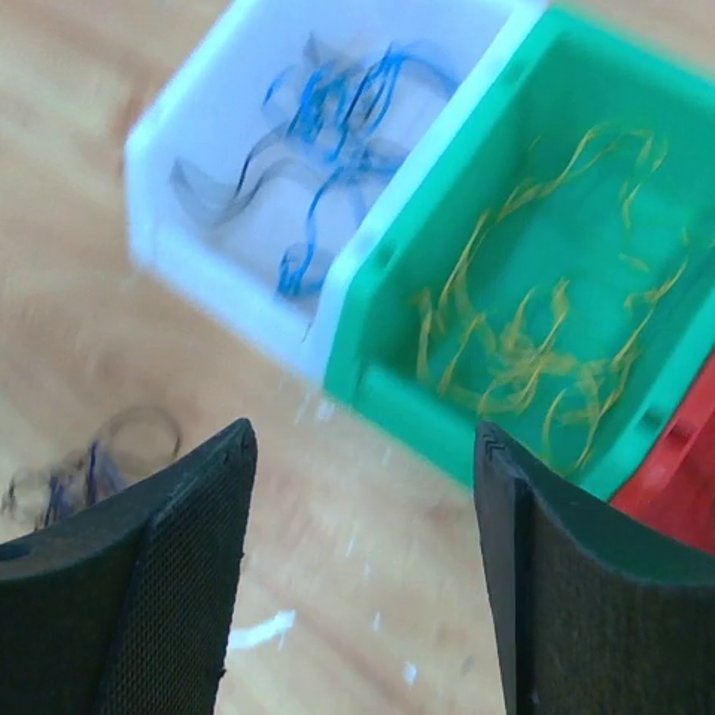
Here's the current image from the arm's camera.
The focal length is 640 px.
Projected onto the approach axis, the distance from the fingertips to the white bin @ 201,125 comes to 183 mm.
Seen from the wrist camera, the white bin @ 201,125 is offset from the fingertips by 80 mm to the left.
